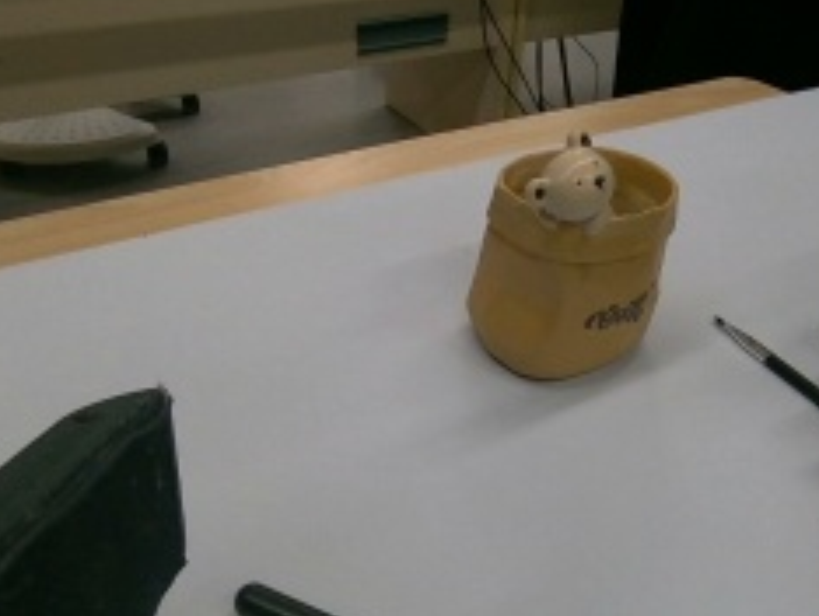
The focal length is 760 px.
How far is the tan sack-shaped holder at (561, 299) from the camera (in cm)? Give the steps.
True span ≈ 7.3 cm
Edges: (484, 243), (655, 282)
Apparent span = √((655 − 484)² + (282 − 243)²) = 175 px
Depth = focal length × true span / apparent span = 760 × 7.3 / 175 = 31.7 cm
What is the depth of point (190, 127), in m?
2.071
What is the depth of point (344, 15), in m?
1.486
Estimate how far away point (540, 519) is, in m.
0.274
